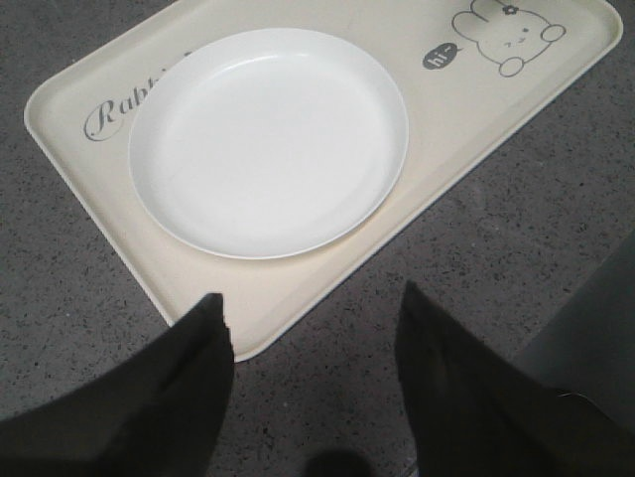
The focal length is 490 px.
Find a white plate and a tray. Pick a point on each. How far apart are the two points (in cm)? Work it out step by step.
White plate: pixel (270, 139), depth ≈ 33.9 cm
Tray: pixel (474, 67), depth ≈ 35.4 cm
Offset across the image ≈ 15.6 cm
Depth offset = 35.4 − 33.9 = 1.5 cm
Total distance = √(offset across the image² + depth offset²) = √(15.6² + 1.5²) = 15.7 cm
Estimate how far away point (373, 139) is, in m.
0.328
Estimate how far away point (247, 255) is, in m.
0.296
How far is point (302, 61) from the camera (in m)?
0.364
